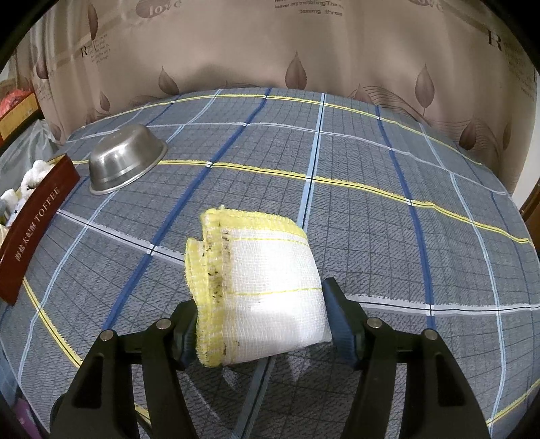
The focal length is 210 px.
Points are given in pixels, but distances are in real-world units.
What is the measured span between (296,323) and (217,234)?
0.054 meters

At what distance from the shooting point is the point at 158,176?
0.649ft

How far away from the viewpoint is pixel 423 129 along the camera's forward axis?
291 mm

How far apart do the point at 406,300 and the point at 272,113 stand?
29.6 cm

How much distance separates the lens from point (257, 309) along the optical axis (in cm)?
8.4

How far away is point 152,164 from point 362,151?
0.832 feet

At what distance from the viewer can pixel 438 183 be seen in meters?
0.191

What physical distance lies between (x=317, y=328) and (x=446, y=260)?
0.131 m

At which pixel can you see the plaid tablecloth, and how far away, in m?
[388, 203], 0.166 m

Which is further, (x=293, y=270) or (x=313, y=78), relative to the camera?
(x=313, y=78)

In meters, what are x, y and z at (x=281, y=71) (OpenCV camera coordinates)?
(0.024, -0.303, 0.316)

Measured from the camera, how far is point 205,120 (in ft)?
0.945

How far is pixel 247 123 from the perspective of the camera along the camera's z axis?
26.9 centimetres

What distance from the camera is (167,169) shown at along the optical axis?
0.204 m

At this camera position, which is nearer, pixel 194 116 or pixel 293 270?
pixel 293 270

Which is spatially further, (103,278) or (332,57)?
(332,57)

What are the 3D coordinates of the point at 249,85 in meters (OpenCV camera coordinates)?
(-0.038, -0.289, 0.346)

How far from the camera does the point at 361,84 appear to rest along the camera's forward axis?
0.293 metres
